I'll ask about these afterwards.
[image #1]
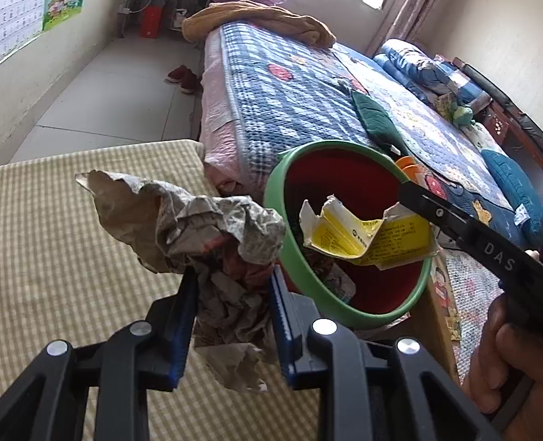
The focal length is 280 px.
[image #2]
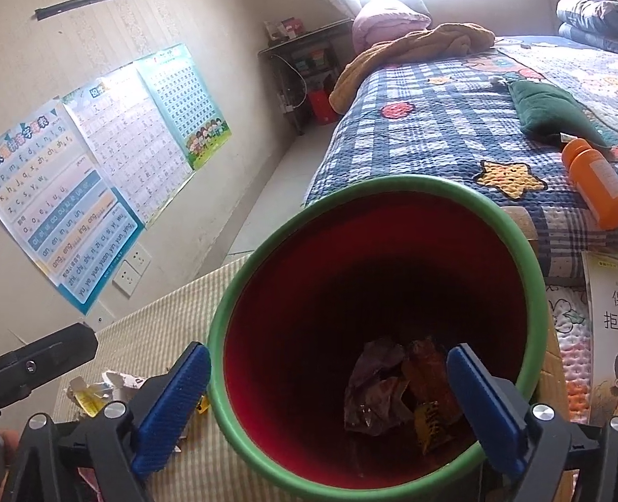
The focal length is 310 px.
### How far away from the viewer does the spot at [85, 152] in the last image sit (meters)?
about 0.792 m

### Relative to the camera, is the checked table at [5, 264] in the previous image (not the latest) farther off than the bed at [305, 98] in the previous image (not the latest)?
no

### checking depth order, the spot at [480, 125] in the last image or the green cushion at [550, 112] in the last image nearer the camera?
the green cushion at [550, 112] in the last image

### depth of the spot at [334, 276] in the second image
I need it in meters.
about 0.327 m

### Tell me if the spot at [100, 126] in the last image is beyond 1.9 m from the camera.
no

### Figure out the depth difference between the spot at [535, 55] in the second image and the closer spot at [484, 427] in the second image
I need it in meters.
about 0.687 m

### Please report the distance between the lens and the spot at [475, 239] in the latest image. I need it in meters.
about 0.213 m

